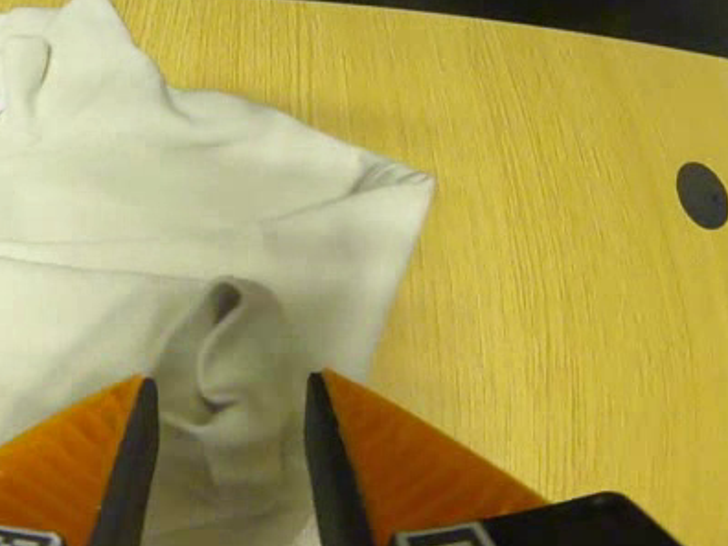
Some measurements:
the depth at the spot at pixel 592,295?
A: 335 mm
B: 231 mm
A: 335 mm
the depth at the wooden table near 581,243?
A: 344 mm
B: 1917 mm
C: 610 mm
D: 1081 mm
A: 344 mm
the depth at the spot at pixel 438,131?
A: 339 mm
B: 222 mm
A: 339 mm
the depth at the cream garment near 102,170?
A: 271 mm
B: 558 mm
A: 271 mm
